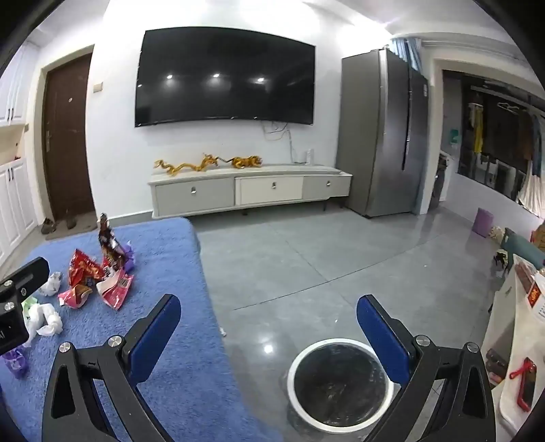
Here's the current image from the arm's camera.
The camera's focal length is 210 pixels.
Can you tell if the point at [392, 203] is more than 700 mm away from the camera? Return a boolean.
true
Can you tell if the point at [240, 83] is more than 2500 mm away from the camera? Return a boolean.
false
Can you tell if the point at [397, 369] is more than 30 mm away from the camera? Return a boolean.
true
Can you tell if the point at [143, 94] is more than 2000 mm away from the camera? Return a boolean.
false
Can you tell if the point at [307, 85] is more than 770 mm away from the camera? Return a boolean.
true
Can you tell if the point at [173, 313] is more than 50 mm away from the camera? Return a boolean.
true
